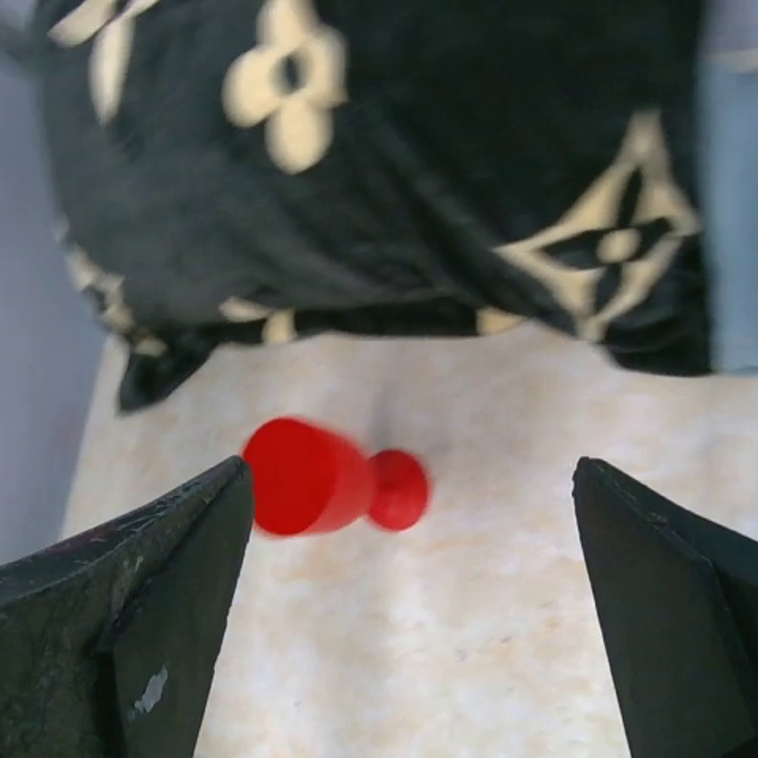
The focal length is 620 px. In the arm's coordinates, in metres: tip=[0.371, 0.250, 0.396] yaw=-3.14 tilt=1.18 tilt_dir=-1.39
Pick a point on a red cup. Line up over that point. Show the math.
Red cup: at (318, 482)
Going straight down, the gripper lands at: (612, 529)
Offset right in the image ≈ -0.166 m
Offset up in the image ≈ 0.026 m
Image right, in the arm's axes = (cos(yaw), sin(yaw)) = (cos(-3.14), sin(-3.14)) = (-1.000, -0.002)
Image up, in the arm's axes = (-sin(yaw), cos(yaw)) = (0.002, -1.000)
Move = offset right * image right + offset up * image up = -0.166 * (-1.000, -0.002) + 0.026 * (0.002, -1.000) = (0.166, -0.026) m
New position = tip + move = (0.371, 0.250) + (0.166, -0.026) = (0.537, 0.224) m
Distance to move = sqrt(0.166^2 + (-0.026)^2) = 0.168 m
Lined up before the move (within 0.02 m)? 0.168 >= 0.02, so no
